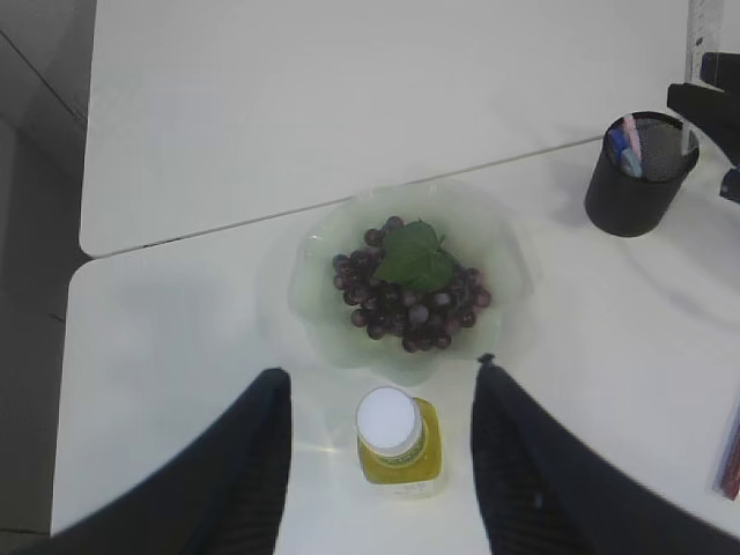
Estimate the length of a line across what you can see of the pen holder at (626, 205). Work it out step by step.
True size ≈ 12.6 cm
Edge pixels: (600, 228), (670, 117)
Size in pixels = √((670 - 600)² + (228 - 117)²) = 131 px
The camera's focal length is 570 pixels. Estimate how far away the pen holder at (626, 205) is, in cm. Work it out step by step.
Distance from the camera = focal length · true size / size in pixels = 570 · 12.6 / 131 = 54.8 cm
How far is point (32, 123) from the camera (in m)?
1.252
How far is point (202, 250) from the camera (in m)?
0.683
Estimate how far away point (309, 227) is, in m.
0.675
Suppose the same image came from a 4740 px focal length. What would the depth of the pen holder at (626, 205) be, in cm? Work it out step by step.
Distance from the camera = focal length · true size / size in pixels = 4740 · 12.6 / 131 = 455.9 cm
